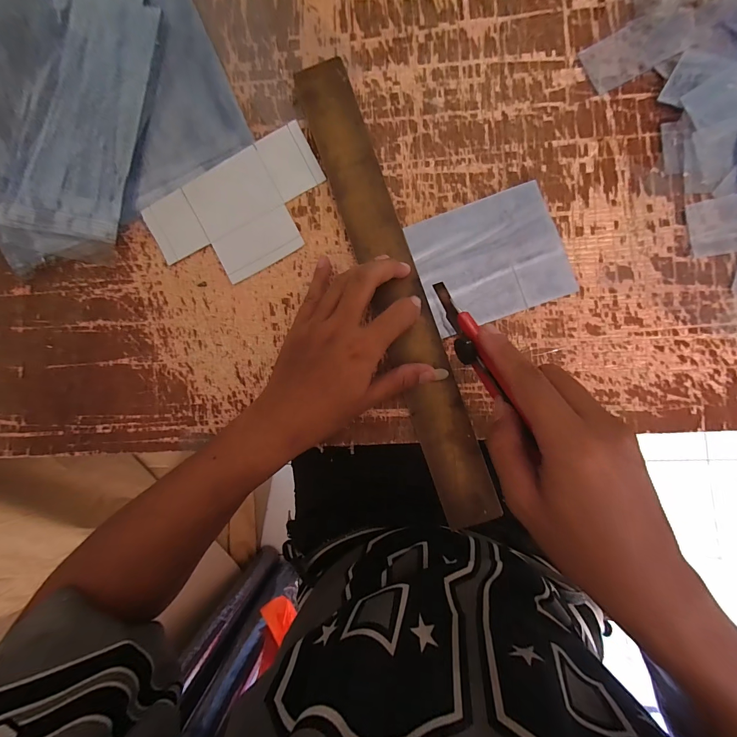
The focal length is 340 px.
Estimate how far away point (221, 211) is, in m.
0.314
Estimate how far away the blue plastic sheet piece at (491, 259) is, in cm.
29.9
